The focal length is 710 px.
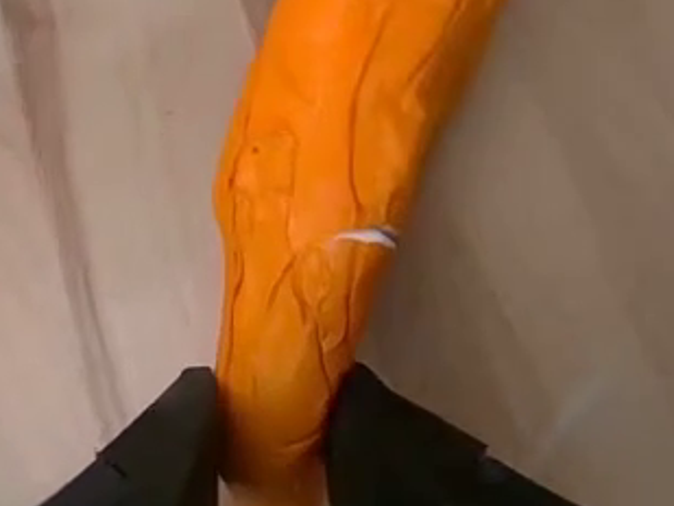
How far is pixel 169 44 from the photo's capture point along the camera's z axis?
0.138 m

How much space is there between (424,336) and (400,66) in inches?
1.86

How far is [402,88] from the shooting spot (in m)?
0.099

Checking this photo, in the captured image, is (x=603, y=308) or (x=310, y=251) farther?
(x=603, y=308)

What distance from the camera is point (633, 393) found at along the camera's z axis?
12.5cm

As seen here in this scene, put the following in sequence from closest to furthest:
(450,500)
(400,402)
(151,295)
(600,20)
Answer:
(450,500) < (400,402) < (151,295) < (600,20)

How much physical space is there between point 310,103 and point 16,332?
0.065m

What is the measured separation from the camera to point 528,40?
0.480 feet

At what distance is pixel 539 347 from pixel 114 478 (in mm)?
82

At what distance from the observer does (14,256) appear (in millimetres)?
120

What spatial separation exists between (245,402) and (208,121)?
6.1cm

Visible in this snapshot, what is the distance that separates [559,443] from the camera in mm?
121

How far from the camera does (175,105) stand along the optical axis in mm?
134

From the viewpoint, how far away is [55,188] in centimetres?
12.6

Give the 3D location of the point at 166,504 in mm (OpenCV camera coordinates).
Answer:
(-16, 23, 62)

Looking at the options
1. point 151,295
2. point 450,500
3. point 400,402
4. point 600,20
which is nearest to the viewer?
point 450,500

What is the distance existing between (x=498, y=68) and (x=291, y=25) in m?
0.056

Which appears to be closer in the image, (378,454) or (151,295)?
(378,454)

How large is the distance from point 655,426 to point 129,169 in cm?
10.0

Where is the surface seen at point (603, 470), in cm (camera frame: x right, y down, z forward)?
(4.2, 3.5, 12.0)

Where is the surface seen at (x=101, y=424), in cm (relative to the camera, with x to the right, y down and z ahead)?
(-3.9, 2.9, 11.3)

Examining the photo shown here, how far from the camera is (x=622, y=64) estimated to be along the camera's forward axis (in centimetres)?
14.7
